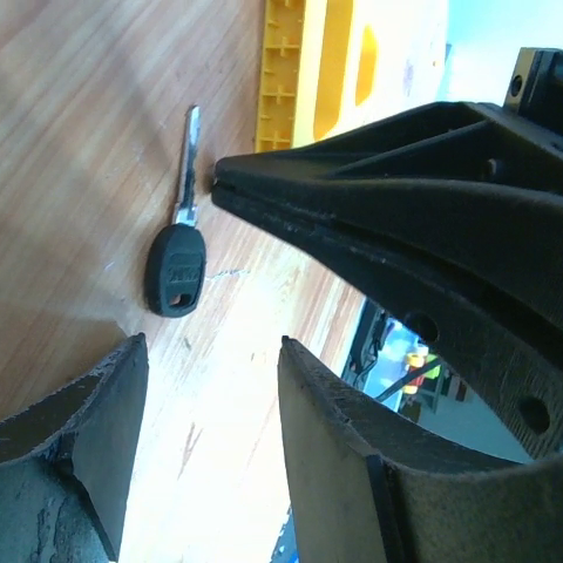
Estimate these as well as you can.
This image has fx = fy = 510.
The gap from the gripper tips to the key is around 2.7 centimetres.
